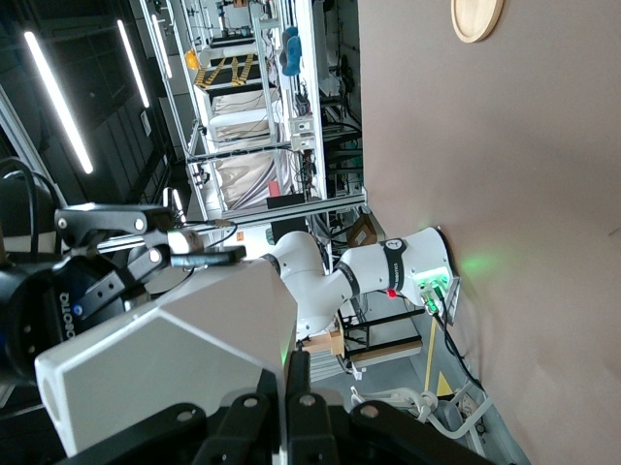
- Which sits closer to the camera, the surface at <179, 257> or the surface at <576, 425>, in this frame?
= surface at <179, 257>
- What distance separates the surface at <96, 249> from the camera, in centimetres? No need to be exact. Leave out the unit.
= 24
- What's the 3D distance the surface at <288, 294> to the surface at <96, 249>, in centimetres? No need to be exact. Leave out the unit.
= 14
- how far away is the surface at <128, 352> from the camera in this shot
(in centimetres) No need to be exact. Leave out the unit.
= 16
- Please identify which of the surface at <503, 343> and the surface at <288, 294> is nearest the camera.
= surface at <288, 294>
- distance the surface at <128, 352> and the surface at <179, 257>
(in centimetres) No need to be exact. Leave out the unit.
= 7
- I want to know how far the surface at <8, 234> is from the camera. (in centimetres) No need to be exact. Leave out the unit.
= 24
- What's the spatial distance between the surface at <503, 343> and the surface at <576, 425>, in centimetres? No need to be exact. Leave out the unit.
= 19
